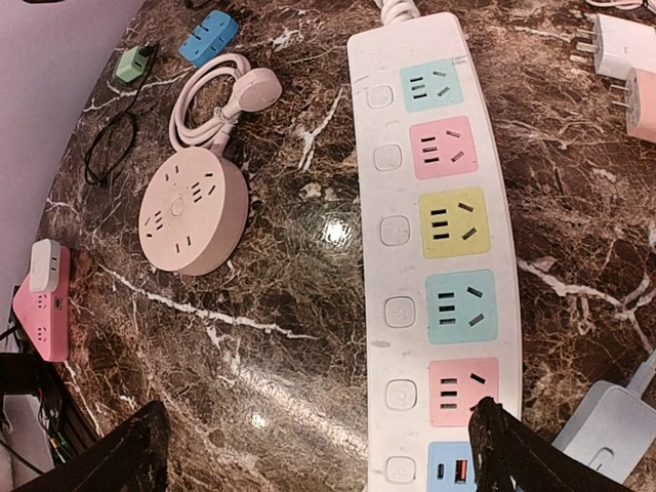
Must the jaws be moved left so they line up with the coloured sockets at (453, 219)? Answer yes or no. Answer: no
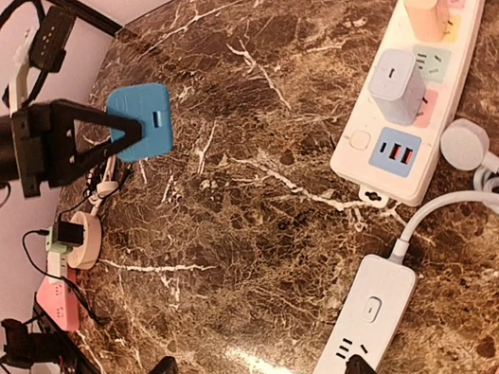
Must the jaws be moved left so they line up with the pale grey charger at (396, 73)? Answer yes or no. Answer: no
